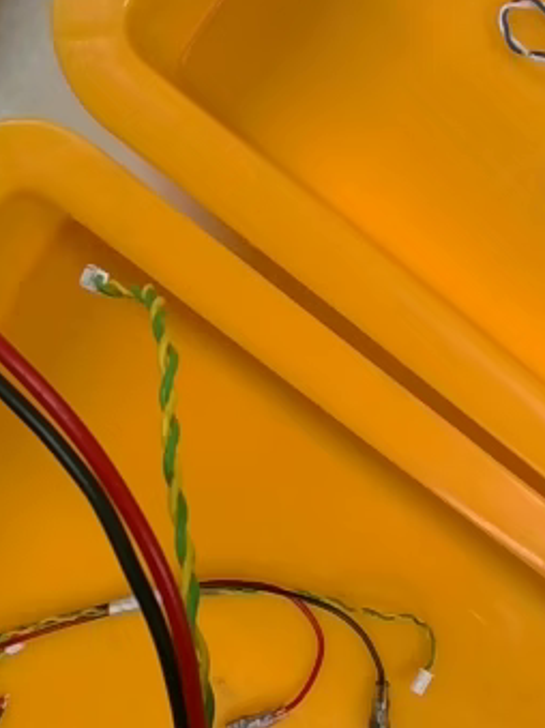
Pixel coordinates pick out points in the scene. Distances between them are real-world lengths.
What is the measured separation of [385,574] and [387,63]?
0.150m

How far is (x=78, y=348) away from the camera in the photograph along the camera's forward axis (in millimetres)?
257

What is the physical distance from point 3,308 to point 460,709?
0.198m

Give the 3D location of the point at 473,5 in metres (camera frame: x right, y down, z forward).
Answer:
(0.052, -0.093, 0.242)

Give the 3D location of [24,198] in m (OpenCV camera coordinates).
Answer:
(-0.054, -0.035, 0.187)

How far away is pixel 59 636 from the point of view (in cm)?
27.1

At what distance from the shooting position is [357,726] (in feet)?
0.916

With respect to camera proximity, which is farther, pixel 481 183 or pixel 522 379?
pixel 481 183

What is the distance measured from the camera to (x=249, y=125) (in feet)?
0.808

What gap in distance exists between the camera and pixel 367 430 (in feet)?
0.645

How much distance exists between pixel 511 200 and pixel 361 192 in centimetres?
4.2

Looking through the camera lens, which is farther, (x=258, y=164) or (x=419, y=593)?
(x=419, y=593)

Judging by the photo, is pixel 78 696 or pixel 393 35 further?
pixel 78 696

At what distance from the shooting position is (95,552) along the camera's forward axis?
0.874 ft

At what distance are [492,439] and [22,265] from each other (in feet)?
0.454

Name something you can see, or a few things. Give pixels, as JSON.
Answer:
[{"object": "twisted yellow-green strand", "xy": [170, 445]}]

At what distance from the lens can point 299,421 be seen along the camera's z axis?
0.261 meters

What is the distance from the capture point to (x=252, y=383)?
0.850ft
